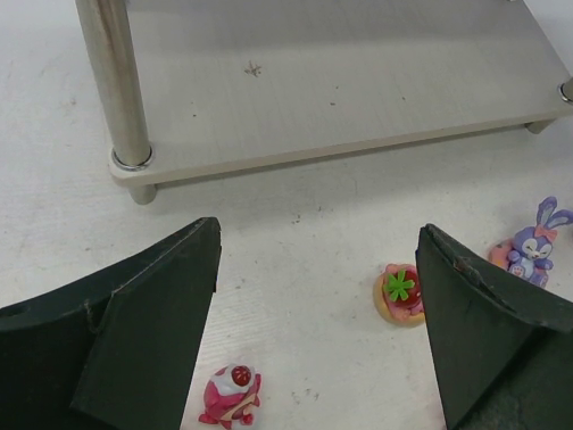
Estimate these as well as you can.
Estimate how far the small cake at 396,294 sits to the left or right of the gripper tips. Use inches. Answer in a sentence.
Measured left/right from the fingertips, the small cake at 396,294 sits 2.2 inches to the right.
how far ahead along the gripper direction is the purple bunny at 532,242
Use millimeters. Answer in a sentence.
The forward distance from the fingertips along the gripper's pointing direction to the purple bunny at 532,242 is 142 millimeters.
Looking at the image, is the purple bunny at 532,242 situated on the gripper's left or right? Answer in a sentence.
Relative to the gripper, the purple bunny at 532,242 is on the right.
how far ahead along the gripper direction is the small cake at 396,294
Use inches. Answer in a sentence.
Counting only the direction the gripper points, the small cake at 396,294 is ahead of the jaw tips by 3.0 inches.
